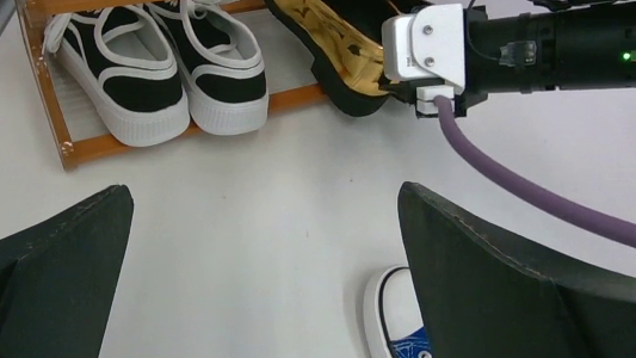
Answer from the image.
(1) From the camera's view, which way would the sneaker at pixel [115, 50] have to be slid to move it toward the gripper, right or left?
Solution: right
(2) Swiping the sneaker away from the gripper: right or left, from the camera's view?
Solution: left
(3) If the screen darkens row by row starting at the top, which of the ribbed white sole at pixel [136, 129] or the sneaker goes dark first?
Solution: the sneaker
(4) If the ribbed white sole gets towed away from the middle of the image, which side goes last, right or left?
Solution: right
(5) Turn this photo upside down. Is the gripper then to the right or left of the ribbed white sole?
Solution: left
